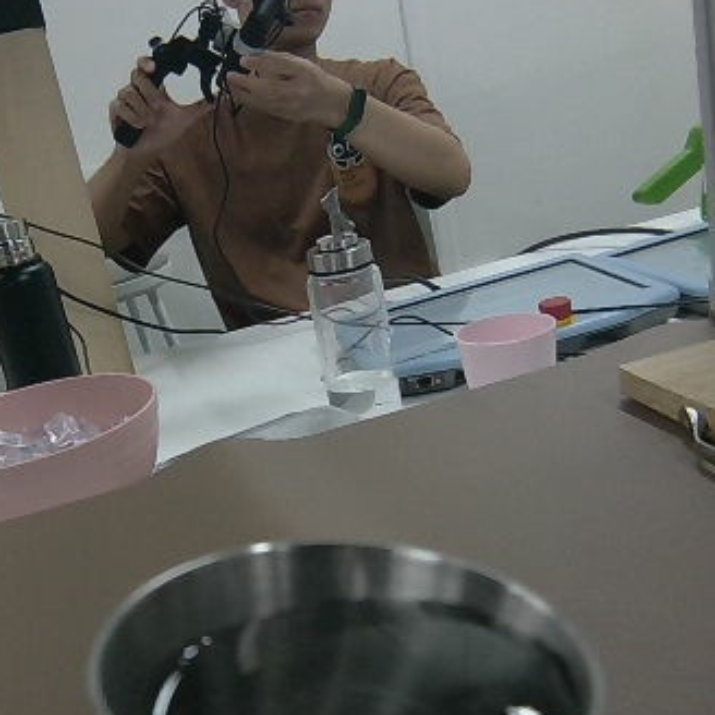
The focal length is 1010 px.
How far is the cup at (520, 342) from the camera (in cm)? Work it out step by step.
Real size ~ 6.9 cm
Edges: (462, 357), (555, 334)
Apparent size = sqrt((555 - 462)**2 + (357 - 334)**2) = 96 px
Depth = focal length * real size / apparent size = 1010 * 6.9 / 96 = 72.6 cm
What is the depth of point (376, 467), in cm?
52.7
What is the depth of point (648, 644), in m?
0.341
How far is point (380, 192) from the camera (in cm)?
151.5
